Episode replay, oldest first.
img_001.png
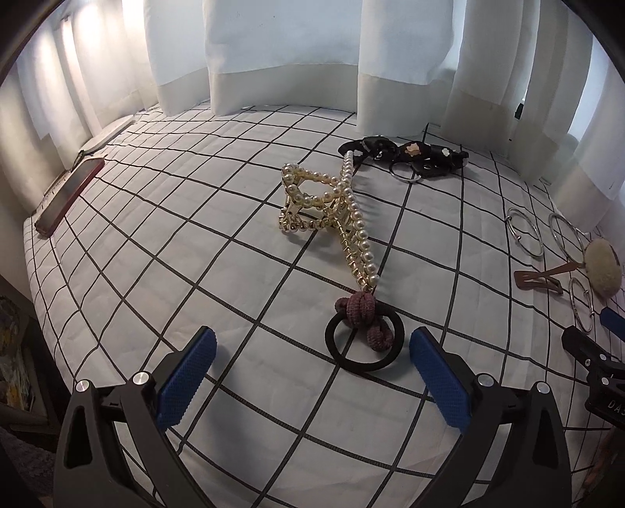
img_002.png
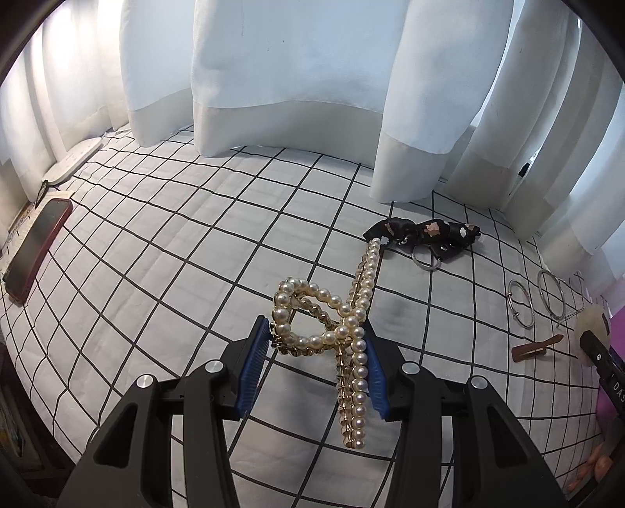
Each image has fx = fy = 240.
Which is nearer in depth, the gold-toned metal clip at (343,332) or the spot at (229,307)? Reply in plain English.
The gold-toned metal clip at (343,332) is nearer.
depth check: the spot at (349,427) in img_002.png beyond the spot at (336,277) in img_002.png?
nope
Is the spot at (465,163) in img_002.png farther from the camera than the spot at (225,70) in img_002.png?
yep
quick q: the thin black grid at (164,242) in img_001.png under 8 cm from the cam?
nope
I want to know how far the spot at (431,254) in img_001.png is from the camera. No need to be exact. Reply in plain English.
It's roughly 14 cm from the lens.
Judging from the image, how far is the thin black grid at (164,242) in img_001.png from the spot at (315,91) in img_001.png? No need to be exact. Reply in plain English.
26 cm or so.
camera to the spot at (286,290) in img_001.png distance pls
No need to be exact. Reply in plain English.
Roughly 13 cm.
